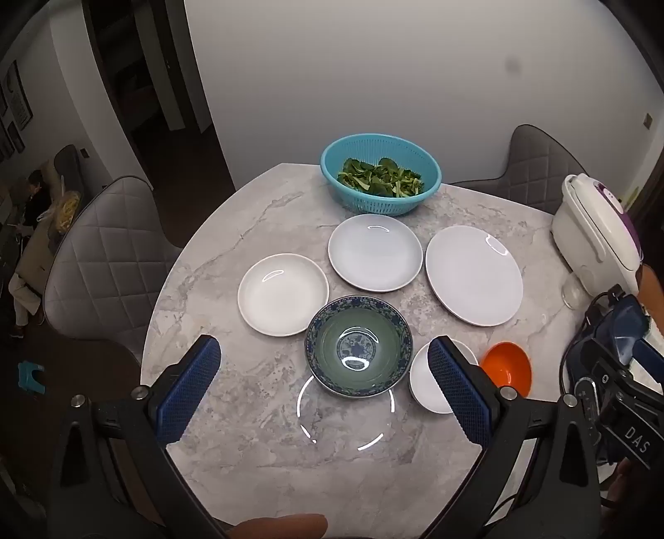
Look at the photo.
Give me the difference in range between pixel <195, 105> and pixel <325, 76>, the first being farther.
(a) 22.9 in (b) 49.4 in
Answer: b
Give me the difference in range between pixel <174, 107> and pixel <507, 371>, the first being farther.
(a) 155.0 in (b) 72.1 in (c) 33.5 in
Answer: b
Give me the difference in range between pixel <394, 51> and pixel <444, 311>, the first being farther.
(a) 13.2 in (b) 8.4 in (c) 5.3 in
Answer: b
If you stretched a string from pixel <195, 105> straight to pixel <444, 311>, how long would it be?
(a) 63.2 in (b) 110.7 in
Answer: b
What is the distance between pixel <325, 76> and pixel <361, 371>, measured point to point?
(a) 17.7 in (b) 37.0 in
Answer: b
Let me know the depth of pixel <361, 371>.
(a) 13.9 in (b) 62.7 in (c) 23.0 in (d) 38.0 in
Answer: a
